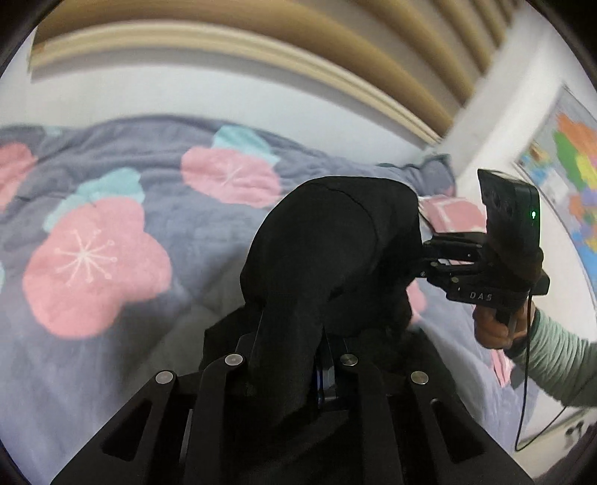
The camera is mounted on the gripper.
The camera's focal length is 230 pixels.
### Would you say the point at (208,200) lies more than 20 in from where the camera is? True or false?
False.

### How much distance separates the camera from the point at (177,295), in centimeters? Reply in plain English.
Looking through the camera, the point at (177,295) is about 26.3 cm away.

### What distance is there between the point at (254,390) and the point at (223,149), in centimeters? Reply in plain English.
In the real scene, the point at (254,390) and the point at (223,149) are separated by 50.8 cm, point to point.

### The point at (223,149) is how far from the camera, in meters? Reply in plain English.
The z-distance from the camera to the point at (223,149) is 0.466 m.

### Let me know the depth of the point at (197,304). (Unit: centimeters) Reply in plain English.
From the viewpoint of this photo, the point at (197,304) is 27.0 cm away.

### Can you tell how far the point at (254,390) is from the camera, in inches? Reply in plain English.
The camera sees the point at (254,390) at a depth of 2.8 in.

